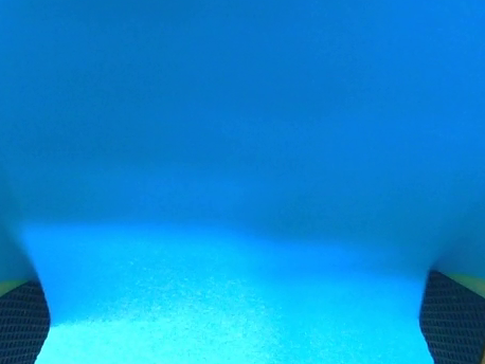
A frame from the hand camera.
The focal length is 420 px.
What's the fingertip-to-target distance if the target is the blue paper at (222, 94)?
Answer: 1.9 in.
